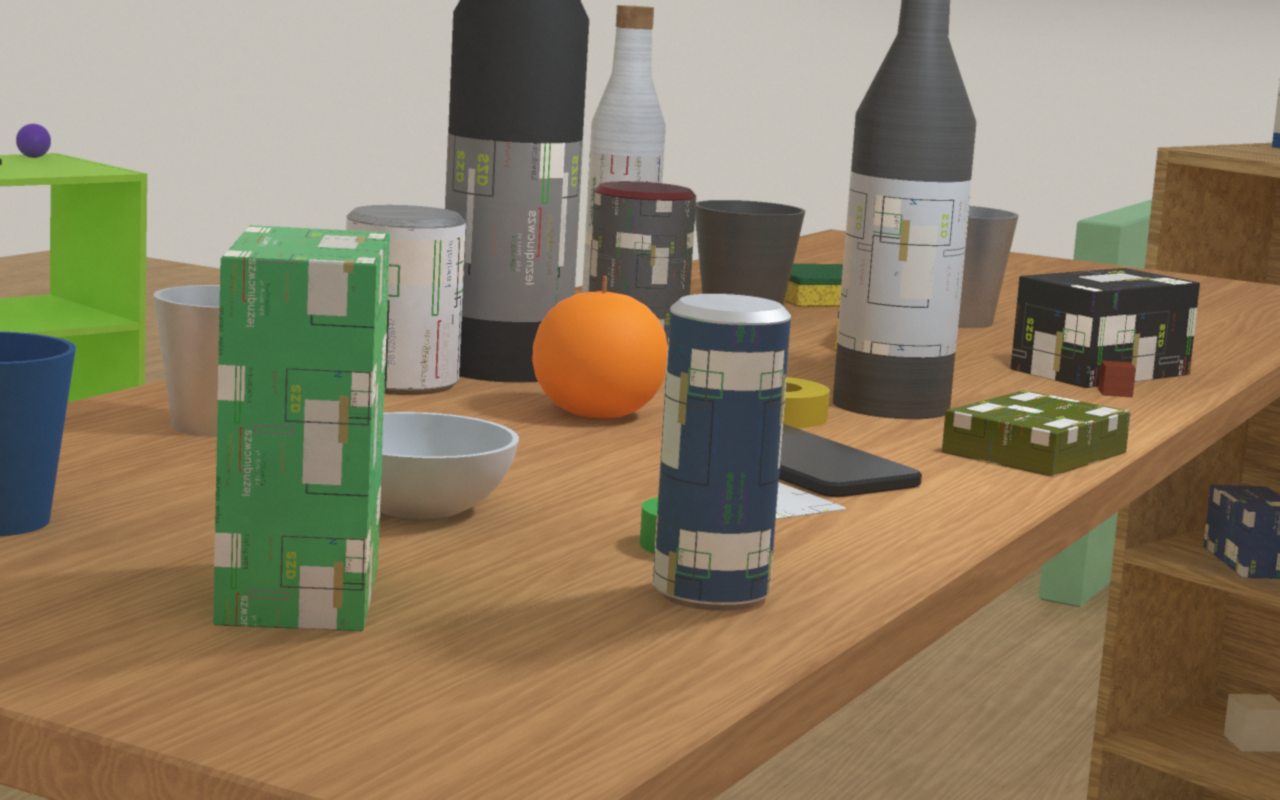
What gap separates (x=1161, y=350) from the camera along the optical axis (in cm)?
156.3

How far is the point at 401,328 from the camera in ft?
4.438

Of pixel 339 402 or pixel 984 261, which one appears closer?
pixel 339 402

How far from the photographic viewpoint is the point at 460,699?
841 mm

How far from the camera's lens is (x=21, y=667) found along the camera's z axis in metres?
0.846

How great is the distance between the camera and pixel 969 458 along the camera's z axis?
1.288 metres

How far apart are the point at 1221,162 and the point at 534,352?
1372 millimetres

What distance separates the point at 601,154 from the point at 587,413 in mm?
480

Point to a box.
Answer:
(300,427)

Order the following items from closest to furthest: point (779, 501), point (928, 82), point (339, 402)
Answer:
1. point (339, 402)
2. point (779, 501)
3. point (928, 82)

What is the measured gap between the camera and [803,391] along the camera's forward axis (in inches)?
53.39

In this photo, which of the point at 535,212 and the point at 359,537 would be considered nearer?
the point at 359,537

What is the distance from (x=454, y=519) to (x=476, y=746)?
306mm

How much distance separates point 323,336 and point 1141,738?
1982 mm

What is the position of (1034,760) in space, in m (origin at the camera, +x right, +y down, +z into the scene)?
(0.589, 0.538, 3.284)

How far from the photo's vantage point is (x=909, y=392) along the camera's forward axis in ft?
4.531

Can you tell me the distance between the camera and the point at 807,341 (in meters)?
1.631

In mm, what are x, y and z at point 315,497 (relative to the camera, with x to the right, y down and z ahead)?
(-133, 40, 899)
